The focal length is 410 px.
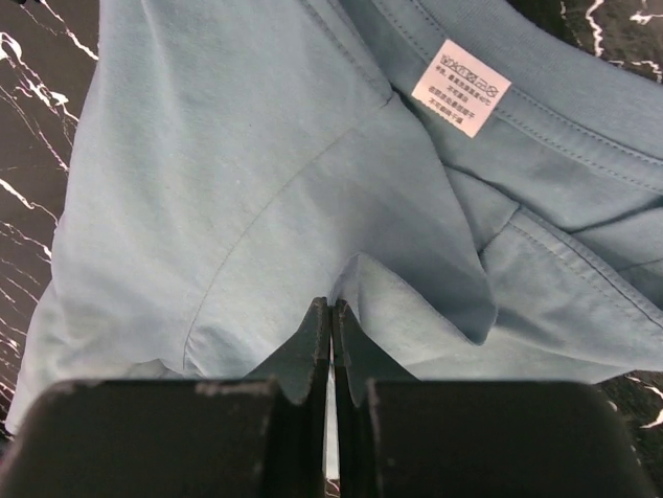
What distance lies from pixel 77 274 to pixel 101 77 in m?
0.14

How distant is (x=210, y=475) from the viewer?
0.03 meters

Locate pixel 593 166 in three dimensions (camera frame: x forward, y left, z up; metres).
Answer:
(0.138, -0.089, 0.028)

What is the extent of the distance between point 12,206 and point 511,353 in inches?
12.59

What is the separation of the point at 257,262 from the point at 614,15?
16.9 centimetres

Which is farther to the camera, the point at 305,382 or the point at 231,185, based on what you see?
the point at 231,185

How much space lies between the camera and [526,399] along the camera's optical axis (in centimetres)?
3.3

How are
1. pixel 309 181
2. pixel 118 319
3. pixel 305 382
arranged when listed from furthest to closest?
pixel 118 319 → pixel 309 181 → pixel 305 382

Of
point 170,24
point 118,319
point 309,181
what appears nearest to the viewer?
point 170,24

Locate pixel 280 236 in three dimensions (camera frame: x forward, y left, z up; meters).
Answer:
(0.197, 0.024, 0.006)

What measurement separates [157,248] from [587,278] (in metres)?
0.20

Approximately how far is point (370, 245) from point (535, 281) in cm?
6.9

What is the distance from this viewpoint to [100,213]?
0.21 metres

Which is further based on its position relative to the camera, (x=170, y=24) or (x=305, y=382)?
(x=170, y=24)

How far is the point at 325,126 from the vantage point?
15.4 centimetres

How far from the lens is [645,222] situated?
141 mm

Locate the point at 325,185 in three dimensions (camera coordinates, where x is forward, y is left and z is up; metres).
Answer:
(0.172, 0.002, 0.026)

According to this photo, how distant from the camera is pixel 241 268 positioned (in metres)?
0.22

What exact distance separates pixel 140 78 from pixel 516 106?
140 mm

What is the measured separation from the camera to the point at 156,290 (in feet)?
0.82

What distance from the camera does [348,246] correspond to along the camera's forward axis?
18.6 centimetres

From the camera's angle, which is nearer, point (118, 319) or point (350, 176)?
point (350, 176)

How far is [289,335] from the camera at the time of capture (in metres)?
0.24
